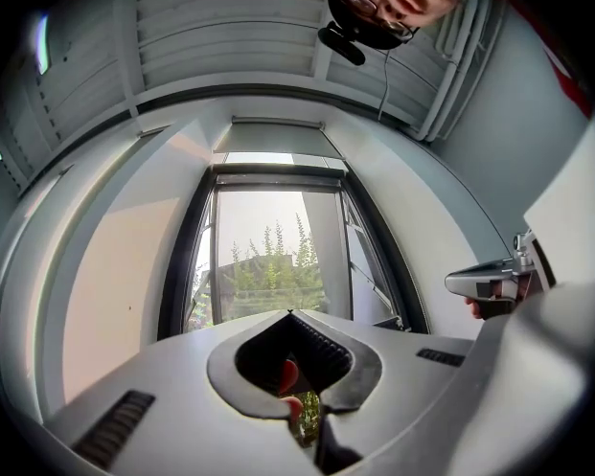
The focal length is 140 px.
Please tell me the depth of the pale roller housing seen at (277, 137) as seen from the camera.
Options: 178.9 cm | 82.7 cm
82.7 cm
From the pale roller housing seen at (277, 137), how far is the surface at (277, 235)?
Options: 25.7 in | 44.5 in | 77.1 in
25.7 in
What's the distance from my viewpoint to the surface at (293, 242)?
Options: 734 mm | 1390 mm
734 mm
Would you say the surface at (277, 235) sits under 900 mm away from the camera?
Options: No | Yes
Yes
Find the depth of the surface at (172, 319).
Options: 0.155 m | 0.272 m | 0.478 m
0.272 m
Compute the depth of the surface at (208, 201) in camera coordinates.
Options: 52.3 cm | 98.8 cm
52.3 cm
